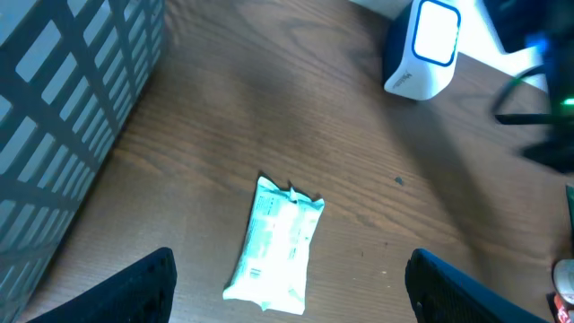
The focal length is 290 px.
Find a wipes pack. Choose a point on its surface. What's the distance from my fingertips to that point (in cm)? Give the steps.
Where the fingertips would meet: pixel (286, 264), depth ≈ 9.5 cm
Wipes pack: pixel (270, 276), depth ≈ 30.2 cm
Ahead = object depth - fingertip depth = 30.2 - 9.5 = 20.7 cm
Right of the fingertips ≈ -1.9 cm
Down from the fingertips ≈ 8.6 cm
Distance = √(ahead² + right² + down²) = √(20.7² + (-1.9)² + 8.6²) = 22.5 cm
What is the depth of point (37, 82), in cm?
12.3
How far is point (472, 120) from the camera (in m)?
0.495
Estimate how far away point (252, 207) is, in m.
0.340
